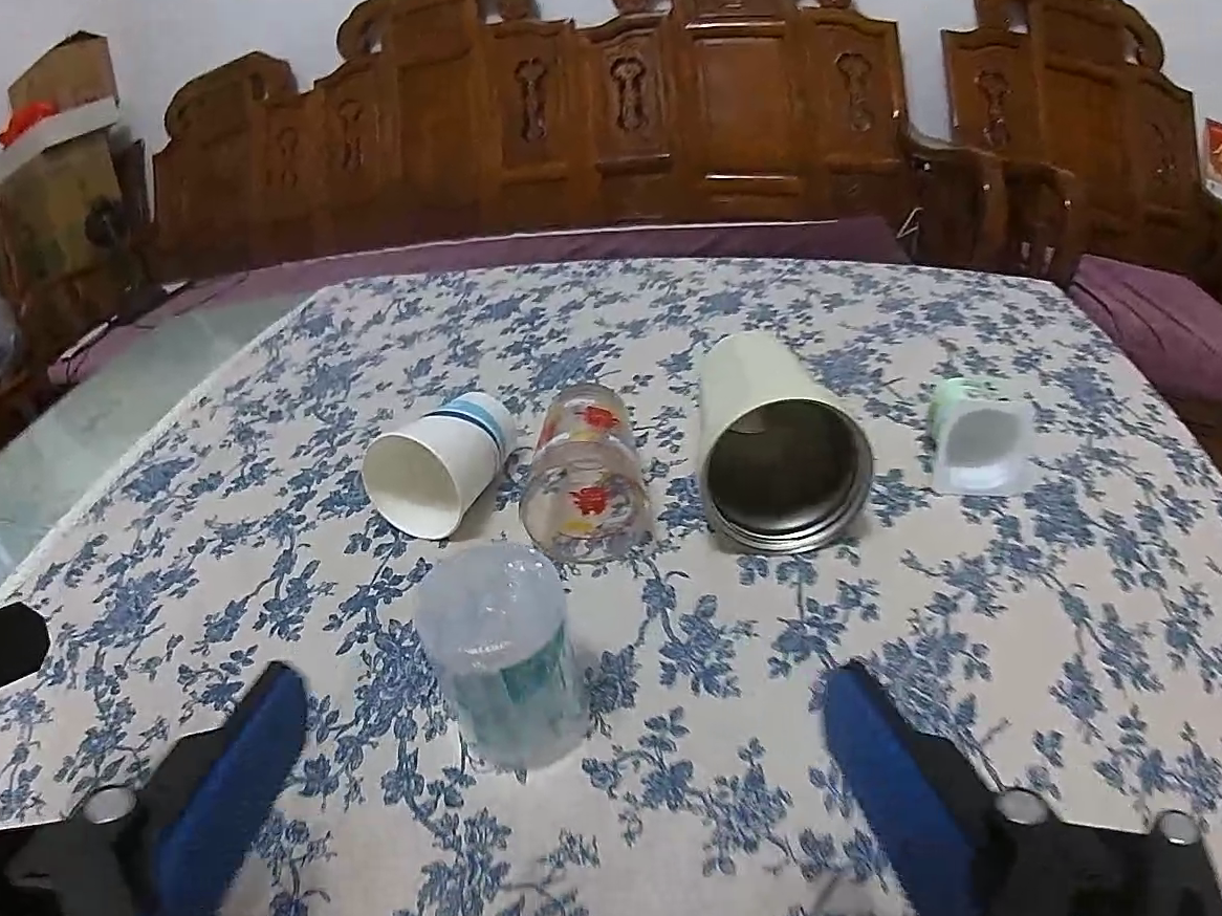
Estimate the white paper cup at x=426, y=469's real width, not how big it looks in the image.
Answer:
Approximately 0.063 meters.
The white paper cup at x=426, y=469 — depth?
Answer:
Approximately 0.363 meters.
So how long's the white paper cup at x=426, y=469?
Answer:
Approximately 0.100 meters.
